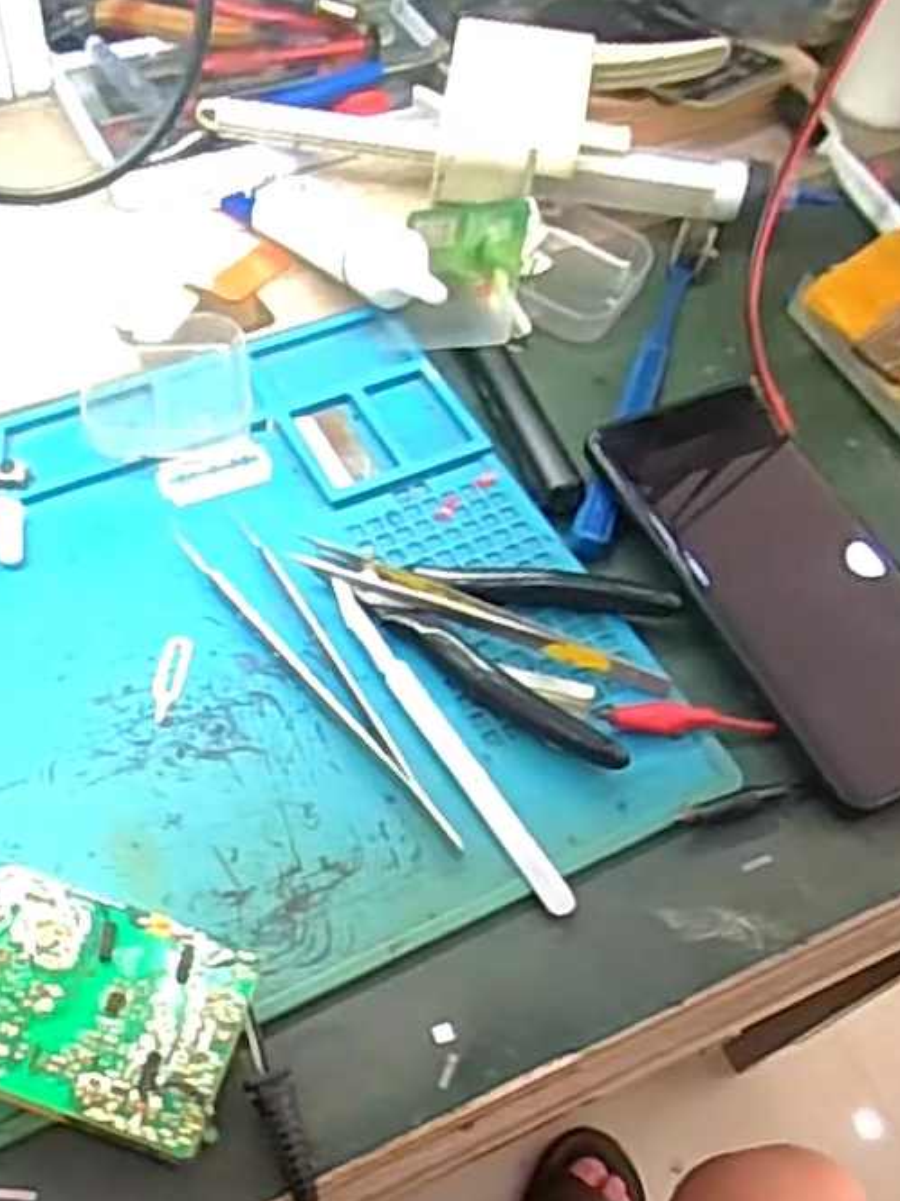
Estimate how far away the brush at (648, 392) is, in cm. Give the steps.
Opposite edges: (698, 228), (582, 559)
Actual size across the line of sight ≈ 13.9 cm
Size in pixels = √((698 - 582)² + (559 - 228)²) = 351 px
Focal length ≈ 1130 px
Depth = focal length · actual size / size in pixels = 1130 · 13.9 / 351 = 44.7 cm
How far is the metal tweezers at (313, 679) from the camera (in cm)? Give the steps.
Opposite edges: (176, 538), (462, 843)
Actual size across the line of sight ≈ 13.8 cm
Size in pixels = √((462 - 176)² + (843 - 538)²) = 418 px
Depth = focal length · actual size / size in pixels = 1130 · 13.8 / 418 = 37.3 cm
